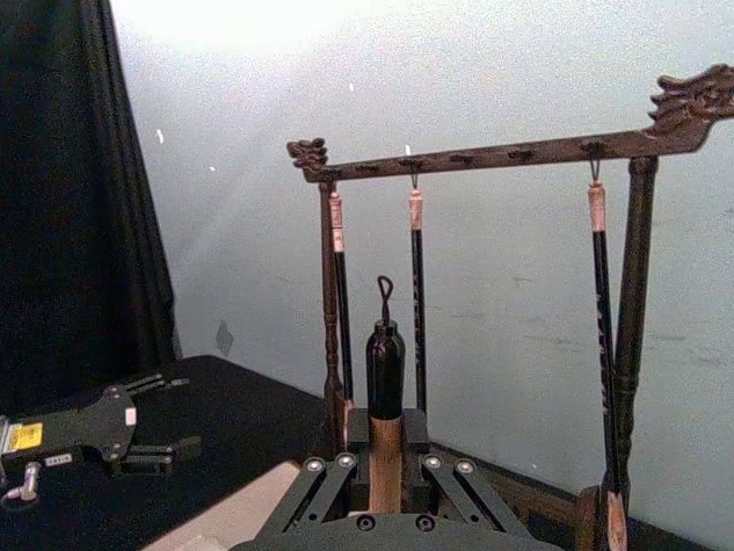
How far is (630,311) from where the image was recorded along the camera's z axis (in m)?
0.252

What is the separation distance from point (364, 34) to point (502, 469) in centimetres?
53.0

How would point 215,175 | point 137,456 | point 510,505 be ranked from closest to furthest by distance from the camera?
point 510,505 → point 137,456 → point 215,175

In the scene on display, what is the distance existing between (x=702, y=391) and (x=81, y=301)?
1.049 m

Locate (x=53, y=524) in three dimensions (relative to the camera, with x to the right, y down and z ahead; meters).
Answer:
(-0.333, 0.266, 0.480)

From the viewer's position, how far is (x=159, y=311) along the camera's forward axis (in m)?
1.006

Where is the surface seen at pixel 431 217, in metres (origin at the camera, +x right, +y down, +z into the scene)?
(0.074, -0.066, 0.523)

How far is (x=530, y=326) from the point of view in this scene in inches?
18.44

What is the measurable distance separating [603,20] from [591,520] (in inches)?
14.90

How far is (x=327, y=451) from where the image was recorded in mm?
443

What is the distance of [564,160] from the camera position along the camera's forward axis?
0.266m

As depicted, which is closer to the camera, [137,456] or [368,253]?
[137,456]

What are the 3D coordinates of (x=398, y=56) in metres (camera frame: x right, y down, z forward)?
(0.035, -0.245, 0.509)

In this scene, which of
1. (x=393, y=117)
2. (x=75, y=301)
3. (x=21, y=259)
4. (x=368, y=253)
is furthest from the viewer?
(x=75, y=301)

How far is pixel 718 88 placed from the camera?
0.692ft

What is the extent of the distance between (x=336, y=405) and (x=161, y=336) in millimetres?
725

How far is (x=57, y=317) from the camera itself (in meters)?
0.922

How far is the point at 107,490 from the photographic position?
20.83 inches

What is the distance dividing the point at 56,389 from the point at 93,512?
557mm

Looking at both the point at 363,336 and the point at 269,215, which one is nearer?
the point at 363,336

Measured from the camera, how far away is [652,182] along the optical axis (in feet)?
0.782

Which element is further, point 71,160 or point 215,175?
point 71,160

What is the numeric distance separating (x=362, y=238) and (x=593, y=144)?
379 millimetres
